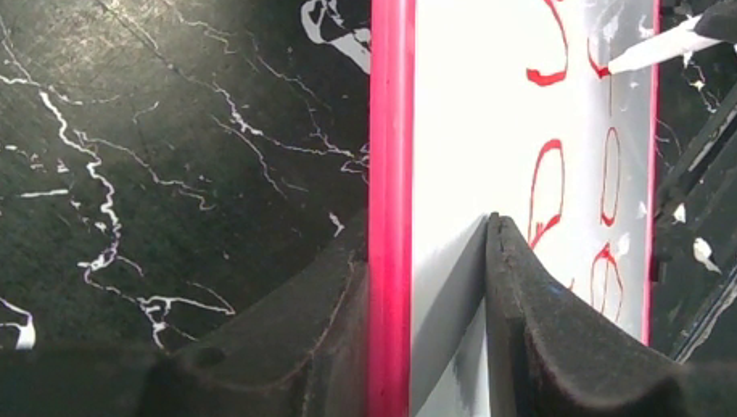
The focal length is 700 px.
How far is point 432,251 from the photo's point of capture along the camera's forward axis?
4.64 inches

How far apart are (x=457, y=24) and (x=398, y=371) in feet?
0.197

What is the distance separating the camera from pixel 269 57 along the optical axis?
0.317 metres

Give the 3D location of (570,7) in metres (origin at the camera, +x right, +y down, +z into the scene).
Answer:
(0.059, -0.058, 0.192)

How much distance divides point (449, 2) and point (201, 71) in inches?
8.33

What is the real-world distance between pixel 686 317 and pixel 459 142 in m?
0.341

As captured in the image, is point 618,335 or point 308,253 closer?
point 618,335

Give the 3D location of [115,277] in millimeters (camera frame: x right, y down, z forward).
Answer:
(-107, 29, 313)

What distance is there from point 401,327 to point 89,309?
238 mm

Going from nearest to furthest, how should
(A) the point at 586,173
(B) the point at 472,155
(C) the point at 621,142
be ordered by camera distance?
1. (B) the point at 472,155
2. (A) the point at 586,173
3. (C) the point at 621,142

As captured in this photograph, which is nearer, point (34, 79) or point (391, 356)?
point (391, 356)

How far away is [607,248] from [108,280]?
0.208 m

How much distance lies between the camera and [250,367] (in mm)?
73

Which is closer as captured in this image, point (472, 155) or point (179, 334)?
point (472, 155)

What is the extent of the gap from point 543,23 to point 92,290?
22.8cm

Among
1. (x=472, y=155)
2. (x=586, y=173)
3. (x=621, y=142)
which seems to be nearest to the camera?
(x=472, y=155)

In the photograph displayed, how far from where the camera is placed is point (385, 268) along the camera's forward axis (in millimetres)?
108

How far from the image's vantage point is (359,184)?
1.107 feet

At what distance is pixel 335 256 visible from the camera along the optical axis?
0.381 feet

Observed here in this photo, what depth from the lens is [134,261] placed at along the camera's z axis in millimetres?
314

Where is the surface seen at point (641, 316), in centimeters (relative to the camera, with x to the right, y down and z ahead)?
(12.8, 5.1, 31.9)

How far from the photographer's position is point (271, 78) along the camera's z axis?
31.8 centimetres

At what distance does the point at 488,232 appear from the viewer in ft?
0.430
